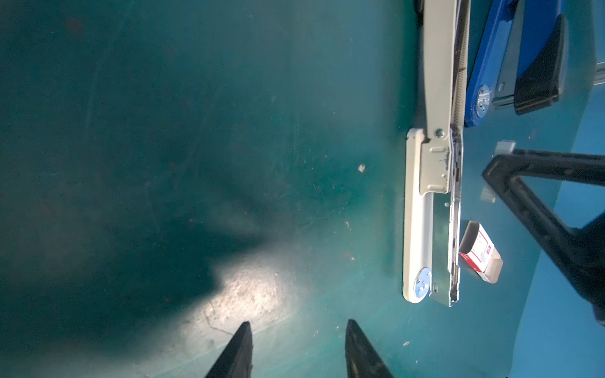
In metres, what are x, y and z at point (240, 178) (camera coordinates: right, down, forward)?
(-0.029, -0.013, 0.107)

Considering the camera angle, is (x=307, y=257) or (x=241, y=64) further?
(x=307, y=257)

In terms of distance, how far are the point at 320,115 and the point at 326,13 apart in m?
0.051

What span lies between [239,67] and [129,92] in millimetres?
46

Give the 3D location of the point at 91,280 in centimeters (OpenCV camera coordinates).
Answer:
(-8.2, 2.7, 8.4)

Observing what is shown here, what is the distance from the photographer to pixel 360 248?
16.3 cm

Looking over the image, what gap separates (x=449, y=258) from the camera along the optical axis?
18.4 cm

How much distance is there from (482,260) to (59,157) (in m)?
0.381

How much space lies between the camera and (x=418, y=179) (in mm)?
169

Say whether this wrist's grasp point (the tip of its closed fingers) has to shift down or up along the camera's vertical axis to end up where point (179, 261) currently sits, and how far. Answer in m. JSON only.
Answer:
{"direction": "up", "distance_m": 0.027}

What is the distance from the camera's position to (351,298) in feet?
0.546

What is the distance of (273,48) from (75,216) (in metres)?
0.108

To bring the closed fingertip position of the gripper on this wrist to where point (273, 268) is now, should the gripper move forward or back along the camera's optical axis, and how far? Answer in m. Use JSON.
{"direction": "forward", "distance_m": 0.032}

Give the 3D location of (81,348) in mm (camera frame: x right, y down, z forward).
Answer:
(-88, 53, 85)

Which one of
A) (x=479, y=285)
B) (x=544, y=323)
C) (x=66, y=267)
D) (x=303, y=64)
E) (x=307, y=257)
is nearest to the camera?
(x=66, y=267)

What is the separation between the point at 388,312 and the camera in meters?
0.196

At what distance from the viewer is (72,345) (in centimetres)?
8.4

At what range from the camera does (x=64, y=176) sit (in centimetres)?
7.5

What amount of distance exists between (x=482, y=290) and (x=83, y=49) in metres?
0.464

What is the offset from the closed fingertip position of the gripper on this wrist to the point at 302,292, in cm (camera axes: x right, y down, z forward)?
(0.4, 0.2, 4.6)

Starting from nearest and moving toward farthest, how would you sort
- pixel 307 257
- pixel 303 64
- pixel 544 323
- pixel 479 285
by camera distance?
pixel 303 64
pixel 307 257
pixel 479 285
pixel 544 323

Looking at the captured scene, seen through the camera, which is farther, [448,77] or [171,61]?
[448,77]

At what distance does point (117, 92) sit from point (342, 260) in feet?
0.484

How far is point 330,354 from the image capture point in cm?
16.4

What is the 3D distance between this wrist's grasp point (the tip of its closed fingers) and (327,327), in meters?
0.075

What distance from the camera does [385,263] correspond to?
18.2 centimetres

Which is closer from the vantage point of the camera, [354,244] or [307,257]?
[307,257]
